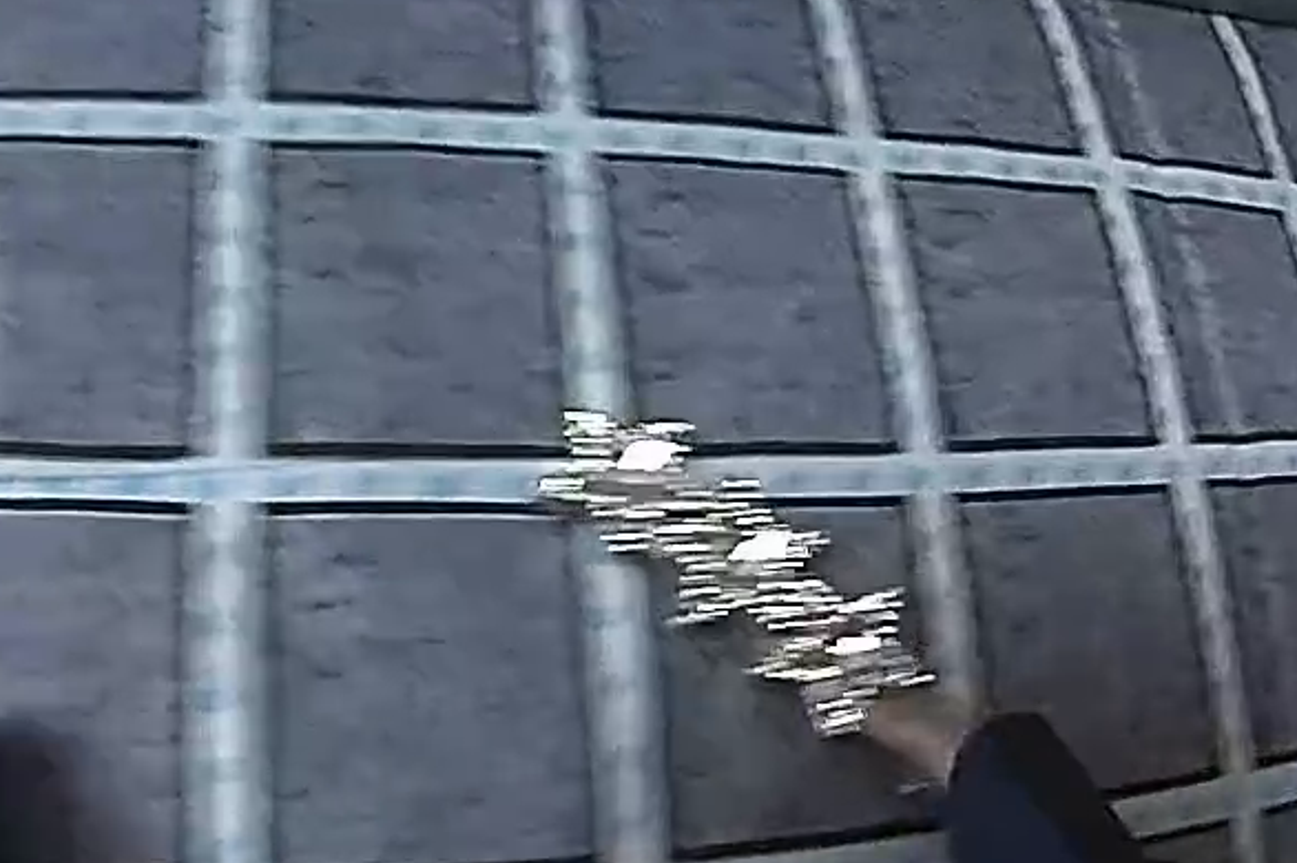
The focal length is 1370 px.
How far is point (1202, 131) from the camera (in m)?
0.184
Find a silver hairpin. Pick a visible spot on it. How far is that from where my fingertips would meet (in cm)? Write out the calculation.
Where the fingertips would meet: at (462, 709), depth ≈ 13.1 cm
Silver hairpin: at (738, 563), depth ≈ 13.8 cm
Ahead = object depth − fingertip depth = 13.8 − 13.1 = 0.7 cm
Right of the fingertips ≈ 2.8 cm
Down from the fingertips ≈ -1.3 cm
Distance = √(ahead² + right² + down²) = √(0.7² + 2.8² + (-1.3)²) = 3.2 cm
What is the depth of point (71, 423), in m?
0.134
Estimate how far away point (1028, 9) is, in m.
0.186
